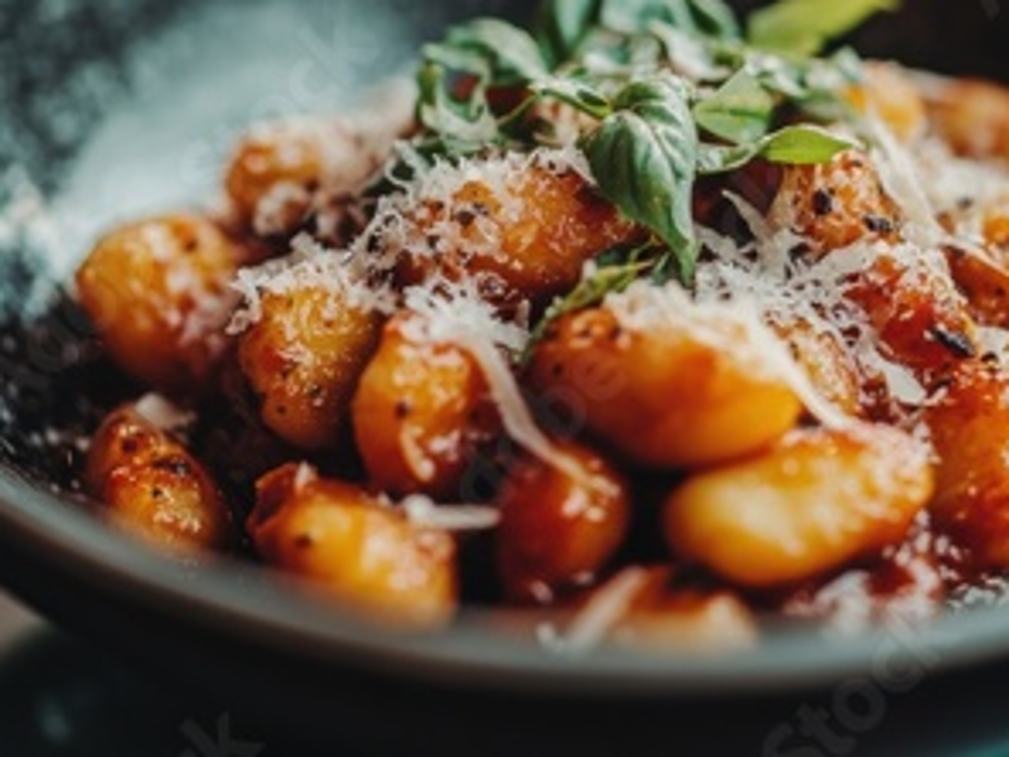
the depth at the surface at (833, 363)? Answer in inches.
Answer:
It's 13.2 in away.
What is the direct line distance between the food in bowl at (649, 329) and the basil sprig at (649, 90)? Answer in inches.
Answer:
It's about 1.6 in.
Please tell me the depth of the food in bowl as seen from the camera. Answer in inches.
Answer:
Depth: 12.6 in.
